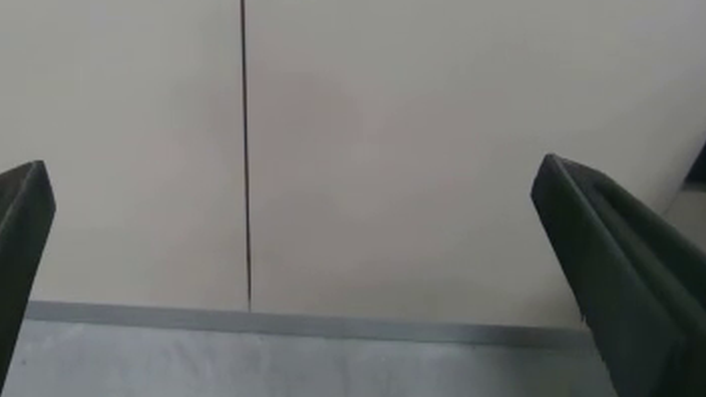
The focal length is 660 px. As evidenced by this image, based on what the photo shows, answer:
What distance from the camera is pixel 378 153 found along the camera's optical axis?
64.2 centimetres

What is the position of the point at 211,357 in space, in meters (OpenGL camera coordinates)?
(-0.200, -0.226, -0.903)

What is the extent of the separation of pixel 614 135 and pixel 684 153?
2.83 inches

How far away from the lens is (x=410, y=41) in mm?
557

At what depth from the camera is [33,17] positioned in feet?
1.692

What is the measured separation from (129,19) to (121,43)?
2.6cm

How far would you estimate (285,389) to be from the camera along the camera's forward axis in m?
0.878

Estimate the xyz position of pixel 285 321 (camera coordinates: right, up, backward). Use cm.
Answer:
(-9.6, -17.5, -92.5)

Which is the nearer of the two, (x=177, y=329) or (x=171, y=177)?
(x=171, y=177)

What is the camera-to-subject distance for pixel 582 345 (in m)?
0.973

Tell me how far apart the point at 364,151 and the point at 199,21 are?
0.202 metres

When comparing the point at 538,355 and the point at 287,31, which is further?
the point at 538,355

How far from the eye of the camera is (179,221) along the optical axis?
695mm

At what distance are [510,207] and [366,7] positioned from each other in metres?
0.278

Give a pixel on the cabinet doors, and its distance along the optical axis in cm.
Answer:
(251, 61), 56.2 cm

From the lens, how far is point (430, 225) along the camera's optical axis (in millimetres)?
717

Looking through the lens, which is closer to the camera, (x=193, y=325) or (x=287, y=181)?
(x=287, y=181)

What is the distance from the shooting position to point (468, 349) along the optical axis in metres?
0.953
